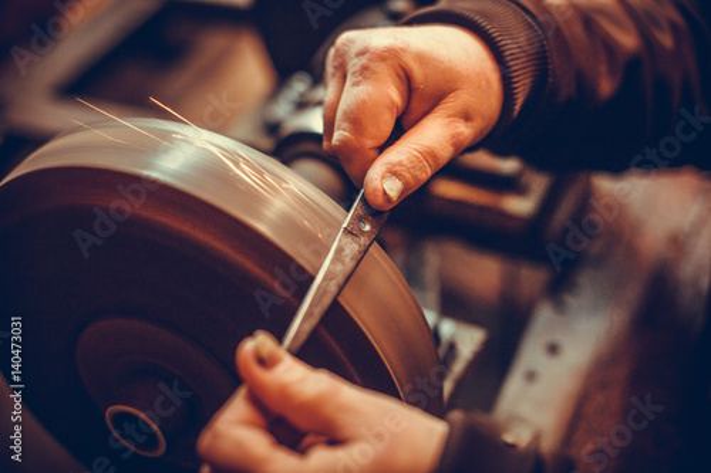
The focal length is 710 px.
(1) How far back from the lens is the scissors?
1) 10 centimetres
2) 19 centimetres
3) 68 centimetres
4) 36 centimetres
Solution: 4
